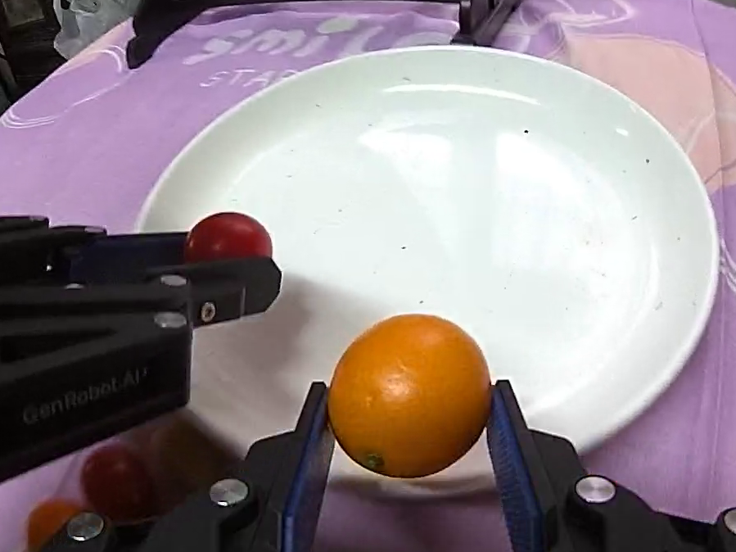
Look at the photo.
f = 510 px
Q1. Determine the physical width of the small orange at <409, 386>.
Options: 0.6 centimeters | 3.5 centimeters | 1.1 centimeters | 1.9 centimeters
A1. 3.5 centimeters

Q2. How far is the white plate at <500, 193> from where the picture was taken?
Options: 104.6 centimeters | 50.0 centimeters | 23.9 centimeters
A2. 23.9 centimeters

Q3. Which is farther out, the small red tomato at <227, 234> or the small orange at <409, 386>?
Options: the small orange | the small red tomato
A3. the small red tomato

